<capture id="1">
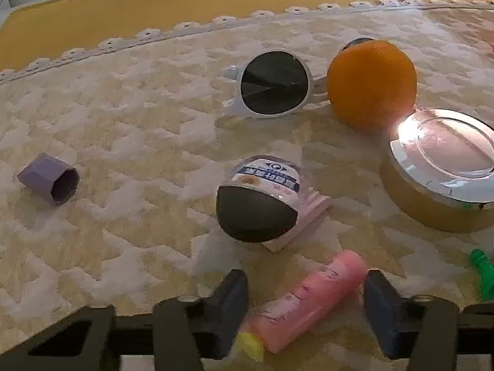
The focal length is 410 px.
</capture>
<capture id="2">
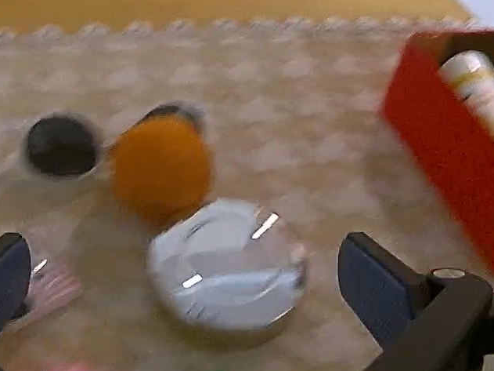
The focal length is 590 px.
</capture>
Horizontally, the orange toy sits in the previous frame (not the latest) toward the right.
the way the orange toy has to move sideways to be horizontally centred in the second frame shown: right.
